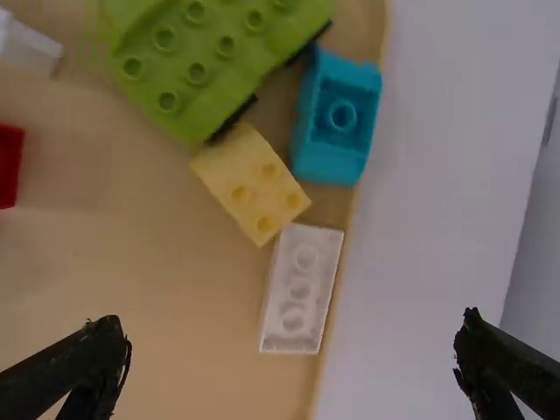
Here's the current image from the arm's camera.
Seen from the camera, does reaching the studded green block at (189, 66) from its left put the hand between the slim white block at (301, 290) and the studded green block at (189, 66)?
Answer:
No.
Which of the two gets the smaller horizontal pixel coordinate, the teal block at (336, 119) or the yellow block at (250, 184)?
Answer:
The yellow block.
If you push the studded green block at (189, 66) toward the centre of the photo, on which side of it are you, right or left?
Answer:
Left.
If fog creeps into the image from the top edge, which of the slim white block at (301, 290) or the yellow block at (250, 184) is swallowed first?
Answer:
The yellow block.
If you slide a sheet of paper up over the printed photo from its bottom edge, which of the slim white block at (301, 290) or the teal block at (336, 119) gets hidden first?
Answer:
The slim white block.
From the camera's view, would pushing the teal block at (336, 119) on its left side make it slide toward the yellow block at (250, 184)?
Answer:
No.
